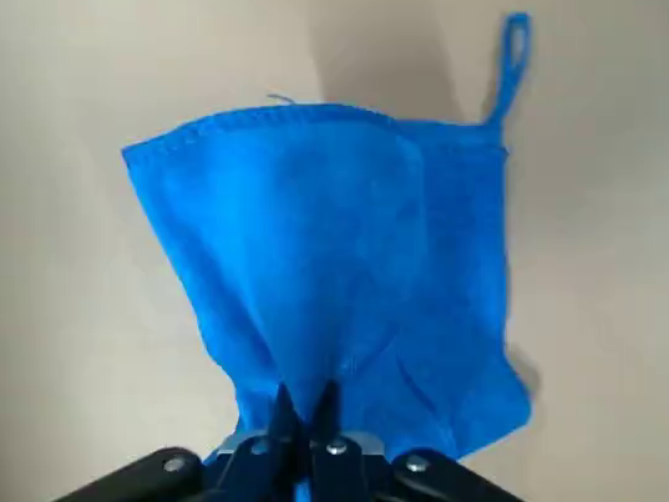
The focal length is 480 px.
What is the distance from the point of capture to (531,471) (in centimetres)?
23.7

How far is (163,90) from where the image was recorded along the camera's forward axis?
228 mm

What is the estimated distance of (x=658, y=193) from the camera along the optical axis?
203 millimetres

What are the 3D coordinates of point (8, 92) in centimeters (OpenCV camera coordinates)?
(-16.4, -8.0, 24.0)

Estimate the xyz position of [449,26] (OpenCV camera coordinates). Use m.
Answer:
(0.049, -0.096, 0.203)

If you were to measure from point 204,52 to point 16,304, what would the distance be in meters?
0.171

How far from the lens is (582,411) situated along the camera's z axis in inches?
8.94

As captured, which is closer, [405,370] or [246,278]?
[246,278]

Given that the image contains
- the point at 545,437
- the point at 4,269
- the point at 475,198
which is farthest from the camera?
the point at 4,269

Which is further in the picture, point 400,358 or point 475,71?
point 475,71

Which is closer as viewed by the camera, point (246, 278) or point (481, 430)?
point (246, 278)

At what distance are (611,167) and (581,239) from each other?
0.033 metres

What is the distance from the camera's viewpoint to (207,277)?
5.86 inches

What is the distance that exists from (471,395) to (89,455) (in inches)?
8.46

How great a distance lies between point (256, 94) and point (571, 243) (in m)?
0.158

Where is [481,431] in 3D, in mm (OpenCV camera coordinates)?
(66, 81, 219)

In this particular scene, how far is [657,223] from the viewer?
20.6cm

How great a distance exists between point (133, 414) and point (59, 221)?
0.111 m

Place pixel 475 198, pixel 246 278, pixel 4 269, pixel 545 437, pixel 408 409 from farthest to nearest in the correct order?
pixel 4 269 → pixel 545 437 → pixel 475 198 → pixel 408 409 → pixel 246 278

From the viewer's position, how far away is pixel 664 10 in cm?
18.9

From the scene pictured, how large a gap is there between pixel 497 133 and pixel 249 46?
0.386 ft

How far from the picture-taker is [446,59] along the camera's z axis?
0.206m

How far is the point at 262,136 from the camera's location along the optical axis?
136 millimetres
